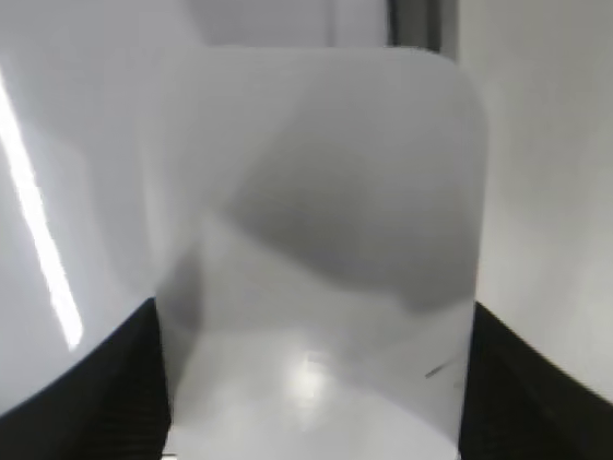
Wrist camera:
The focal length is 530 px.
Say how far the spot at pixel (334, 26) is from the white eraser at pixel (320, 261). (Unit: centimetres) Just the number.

8.0

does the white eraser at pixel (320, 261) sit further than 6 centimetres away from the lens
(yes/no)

Yes

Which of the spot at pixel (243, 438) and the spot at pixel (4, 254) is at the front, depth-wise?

spot at pixel (243, 438)

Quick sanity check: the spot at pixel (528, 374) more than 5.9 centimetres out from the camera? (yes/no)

Yes

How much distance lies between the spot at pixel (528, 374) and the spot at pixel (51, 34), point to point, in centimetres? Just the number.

15.2

